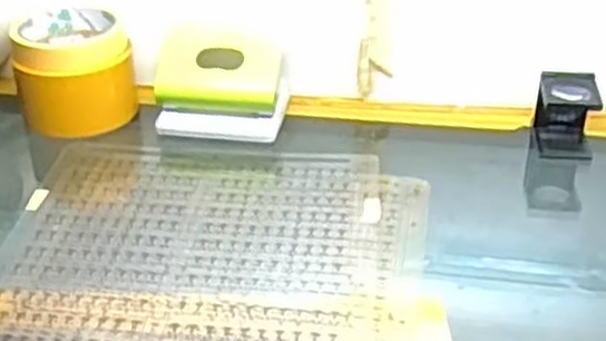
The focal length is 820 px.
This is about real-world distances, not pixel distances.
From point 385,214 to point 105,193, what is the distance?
0.200m

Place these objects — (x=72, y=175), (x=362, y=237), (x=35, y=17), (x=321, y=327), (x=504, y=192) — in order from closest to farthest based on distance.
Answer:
1. (x=321, y=327)
2. (x=362, y=237)
3. (x=72, y=175)
4. (x=35, y=17)
5. (x=504, y=192)

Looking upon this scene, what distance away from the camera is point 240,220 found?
0.555 meters

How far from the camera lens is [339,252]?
524 mm

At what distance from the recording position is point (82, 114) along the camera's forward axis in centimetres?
65.3

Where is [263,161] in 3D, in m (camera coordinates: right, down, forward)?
(-0.030, -0.007, 0.628)

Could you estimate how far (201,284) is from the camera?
49.3 centimetres

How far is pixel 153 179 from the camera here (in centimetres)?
59.9

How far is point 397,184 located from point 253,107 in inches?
5.33

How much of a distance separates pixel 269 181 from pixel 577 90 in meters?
0.237

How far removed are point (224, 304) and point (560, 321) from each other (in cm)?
36.8

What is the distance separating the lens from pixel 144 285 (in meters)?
0.492

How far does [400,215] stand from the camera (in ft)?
1.834

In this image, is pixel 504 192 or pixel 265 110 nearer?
pixel 265 110

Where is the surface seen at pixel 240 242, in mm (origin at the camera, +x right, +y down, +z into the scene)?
(-41, 47, 533)

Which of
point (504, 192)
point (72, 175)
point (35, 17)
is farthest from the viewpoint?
point (504, 192)

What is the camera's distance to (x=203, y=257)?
51.8 cm

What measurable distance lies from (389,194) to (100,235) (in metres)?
0.201

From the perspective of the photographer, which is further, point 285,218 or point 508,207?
point 508,207

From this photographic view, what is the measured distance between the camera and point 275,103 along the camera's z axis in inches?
25.67

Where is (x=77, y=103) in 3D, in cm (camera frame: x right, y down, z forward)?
(-17.9, -5.3, 64.2)

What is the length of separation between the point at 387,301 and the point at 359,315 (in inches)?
0.83

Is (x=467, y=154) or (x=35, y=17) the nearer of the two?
(x=35, y=17)
